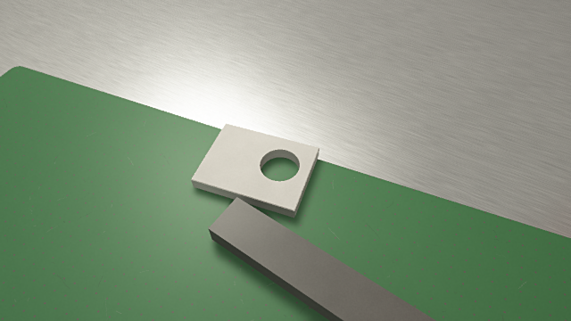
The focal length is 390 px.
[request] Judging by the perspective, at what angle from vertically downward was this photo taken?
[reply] about 38°
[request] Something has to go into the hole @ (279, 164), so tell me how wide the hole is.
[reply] about 0.03 m
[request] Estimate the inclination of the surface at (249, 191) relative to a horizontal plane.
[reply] about 1°
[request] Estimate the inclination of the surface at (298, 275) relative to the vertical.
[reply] about 90°
